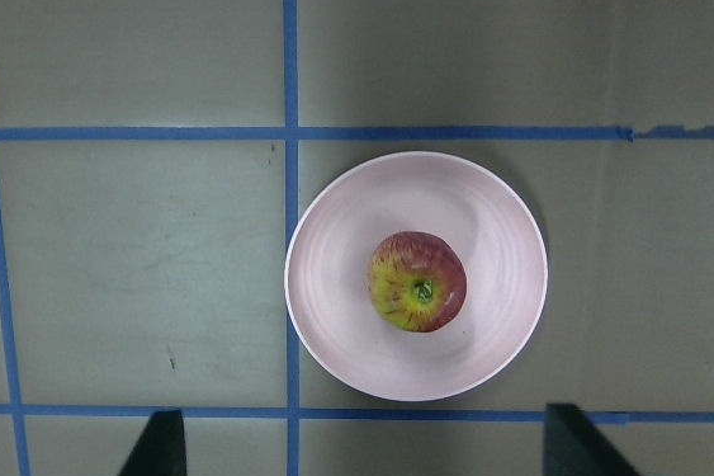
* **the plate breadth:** 20 centimetres
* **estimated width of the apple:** 7 centimetres
